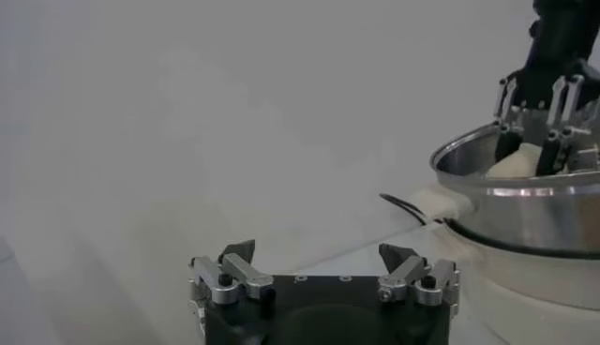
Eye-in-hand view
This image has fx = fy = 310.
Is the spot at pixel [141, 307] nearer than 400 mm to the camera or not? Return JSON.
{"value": false}

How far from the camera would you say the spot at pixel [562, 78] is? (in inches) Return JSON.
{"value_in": 11.2}

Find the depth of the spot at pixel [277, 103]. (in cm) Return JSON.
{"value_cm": 62.1}

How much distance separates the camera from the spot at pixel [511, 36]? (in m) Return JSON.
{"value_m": 0.655}

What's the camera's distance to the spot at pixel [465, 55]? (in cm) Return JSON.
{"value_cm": 65.1}

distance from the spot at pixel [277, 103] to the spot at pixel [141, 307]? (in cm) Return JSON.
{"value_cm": 53.1}

